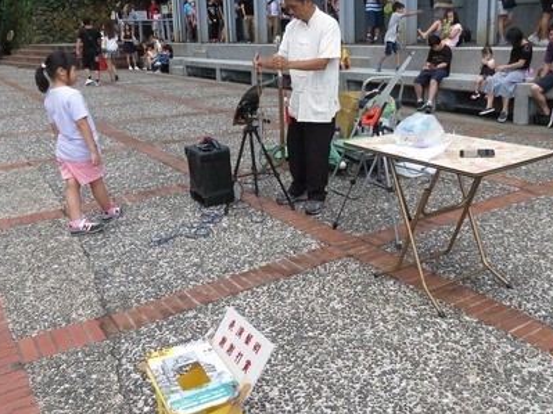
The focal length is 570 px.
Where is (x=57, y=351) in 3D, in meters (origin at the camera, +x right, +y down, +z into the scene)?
(-1.09, 0.72, 3.03)

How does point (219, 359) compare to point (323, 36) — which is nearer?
point (219, 359)

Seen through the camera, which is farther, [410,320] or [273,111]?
[273,111]

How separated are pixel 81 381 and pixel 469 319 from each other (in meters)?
1.95

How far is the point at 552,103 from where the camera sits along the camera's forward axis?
7.87m

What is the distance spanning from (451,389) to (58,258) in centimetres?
291

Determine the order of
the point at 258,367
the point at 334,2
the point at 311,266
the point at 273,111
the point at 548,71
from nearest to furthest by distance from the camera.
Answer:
the point at 258,367, the point at 311,266, the point at 548,71, the point at 273,111, the point at 334,2

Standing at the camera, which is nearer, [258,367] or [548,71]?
[258,367]

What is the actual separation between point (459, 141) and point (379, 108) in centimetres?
209

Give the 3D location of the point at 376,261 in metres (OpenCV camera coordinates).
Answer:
(0.67, 0.36, 3.78)

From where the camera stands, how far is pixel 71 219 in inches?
184

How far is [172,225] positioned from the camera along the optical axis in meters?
4.71

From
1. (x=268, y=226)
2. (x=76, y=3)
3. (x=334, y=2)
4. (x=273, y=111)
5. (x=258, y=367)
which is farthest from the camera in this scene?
(x=76, y=3)

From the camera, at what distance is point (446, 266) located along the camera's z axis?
3.68 m

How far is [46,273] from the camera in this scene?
396 centimetres

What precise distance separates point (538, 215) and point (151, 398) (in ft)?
10.9

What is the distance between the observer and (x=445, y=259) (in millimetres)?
3780

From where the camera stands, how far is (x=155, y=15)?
2348cm

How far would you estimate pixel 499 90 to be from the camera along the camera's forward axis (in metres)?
8.26

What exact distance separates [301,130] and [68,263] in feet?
6.57

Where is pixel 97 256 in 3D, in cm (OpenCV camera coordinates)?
(-125, 35, 419)

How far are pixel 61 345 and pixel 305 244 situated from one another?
1739mm

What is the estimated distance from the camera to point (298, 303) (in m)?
3.30
